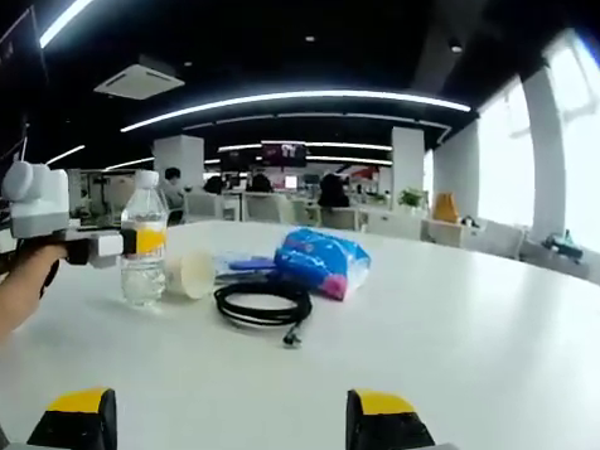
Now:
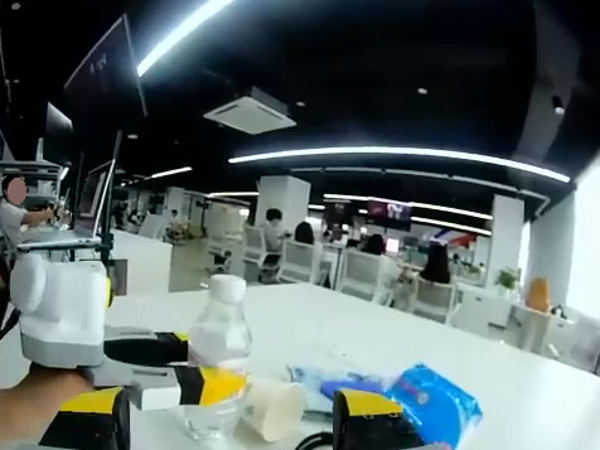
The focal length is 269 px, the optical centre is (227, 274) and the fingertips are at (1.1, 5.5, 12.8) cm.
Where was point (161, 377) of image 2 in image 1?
[110, 230]
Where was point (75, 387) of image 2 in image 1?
[49, 253]
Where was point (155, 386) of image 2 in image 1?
[106, 235]
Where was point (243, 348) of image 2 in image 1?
[160, 214]
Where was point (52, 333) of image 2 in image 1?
[35, 208]
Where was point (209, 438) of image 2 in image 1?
[145, 306]
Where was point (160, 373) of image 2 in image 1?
[108, 229]
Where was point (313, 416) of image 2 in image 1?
[225, 281]
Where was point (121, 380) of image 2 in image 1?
[84, 235]
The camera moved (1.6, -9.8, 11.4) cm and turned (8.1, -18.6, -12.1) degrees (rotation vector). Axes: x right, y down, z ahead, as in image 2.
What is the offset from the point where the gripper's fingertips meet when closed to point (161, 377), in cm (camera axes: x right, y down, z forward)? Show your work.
Same point in image 1: (110, 230)
Lens distortion: too large to triangulate
Estimated depth ≈ 18.5 cm
Right of the camera ≈ -4.9 cm
Down from the camera ≈ 7.7 cm
From the fingertips = (right, down, depth) - fingertips = (-4.9, 7.7, 18.5) - (1.1, 5.5, 12.8) = (-6.0, 2.2, 5.7) cm
Is that point where the fingertips would close? no
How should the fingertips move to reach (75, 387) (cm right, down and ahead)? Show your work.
Same point in image 1: (49, 253)
Lens distortion: too large to triangulate
Estimated depth ≈ 15.7 cm
Right of the camera ≈ -11.0 cm
Down from the camera ≈ 8.1 cm
From the fingertips = (right, down, depth) - fingertips = (-11.0, 8.1, 15.7) - (1.1, 5.5, 12.8) = (-12.1, 2.6, 2.9) cm
Is that point where the fingertips would close? no
